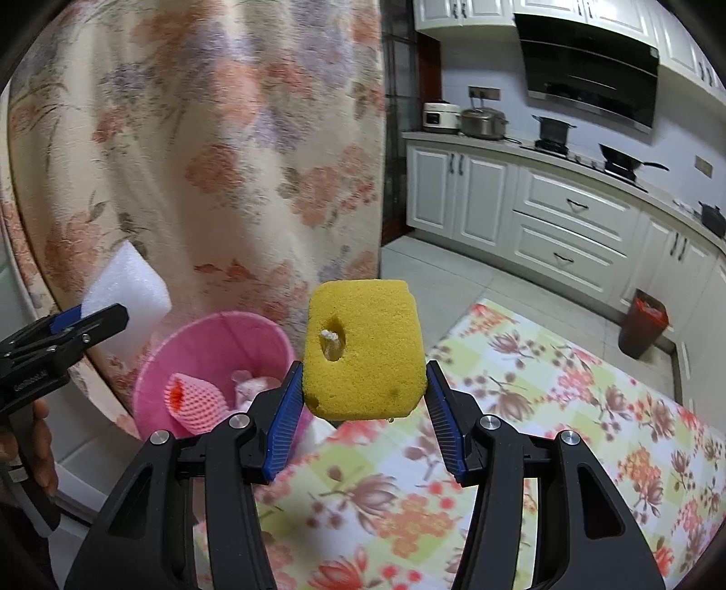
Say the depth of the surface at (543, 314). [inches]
Approximately 51.4 in.
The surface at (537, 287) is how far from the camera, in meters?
It's about 1.488 m away.
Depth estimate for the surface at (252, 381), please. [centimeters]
It's roughly 39.8 cm from the lens.
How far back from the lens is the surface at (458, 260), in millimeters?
Estimated at 1770 mm.
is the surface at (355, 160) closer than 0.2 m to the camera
No
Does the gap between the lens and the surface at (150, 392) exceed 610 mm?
No
